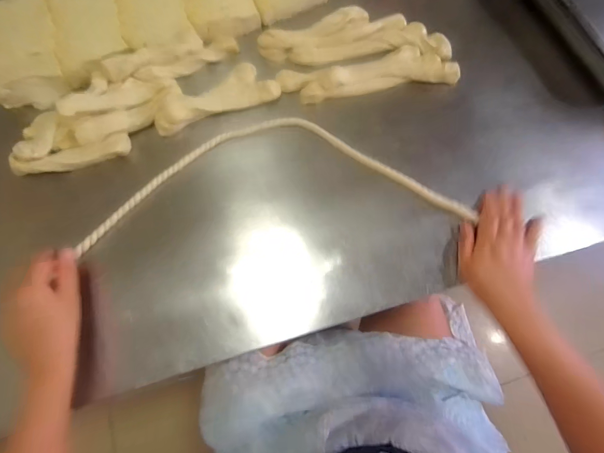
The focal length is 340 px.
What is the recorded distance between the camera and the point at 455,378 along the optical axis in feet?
1.76

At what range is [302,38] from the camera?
1.751 ft

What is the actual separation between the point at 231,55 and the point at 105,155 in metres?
0.25

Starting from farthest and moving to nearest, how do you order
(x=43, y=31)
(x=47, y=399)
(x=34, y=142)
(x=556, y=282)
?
(x=556, y=282) > (x=43, y=31) > (x=34, y=142) > (x=47, y=399)

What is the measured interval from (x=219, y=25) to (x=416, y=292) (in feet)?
1.67

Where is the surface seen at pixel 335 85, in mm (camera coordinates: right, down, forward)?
(50, -211, 506)

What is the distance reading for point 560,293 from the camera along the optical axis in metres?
1.29

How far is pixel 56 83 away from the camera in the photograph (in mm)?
522

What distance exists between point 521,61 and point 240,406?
2.263 ft

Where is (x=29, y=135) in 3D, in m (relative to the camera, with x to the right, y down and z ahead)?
(-0.384, -0.129, 0.487)

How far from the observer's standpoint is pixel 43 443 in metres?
0.34

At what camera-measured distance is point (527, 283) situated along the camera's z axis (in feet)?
1.32

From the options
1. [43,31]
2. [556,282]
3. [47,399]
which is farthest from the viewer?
[556,282]

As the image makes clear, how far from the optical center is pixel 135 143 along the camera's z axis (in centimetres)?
50.5

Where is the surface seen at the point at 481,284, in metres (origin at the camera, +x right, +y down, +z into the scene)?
(0.218, 0.071, 0.412)

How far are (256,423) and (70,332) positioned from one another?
27.7cm

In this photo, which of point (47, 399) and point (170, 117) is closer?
point (47, 399)

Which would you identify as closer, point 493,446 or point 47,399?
point 47,399

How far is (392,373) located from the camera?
0.53m

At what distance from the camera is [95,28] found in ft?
1.72

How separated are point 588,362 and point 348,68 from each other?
4.788 ft

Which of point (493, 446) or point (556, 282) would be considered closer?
point (493, 446)
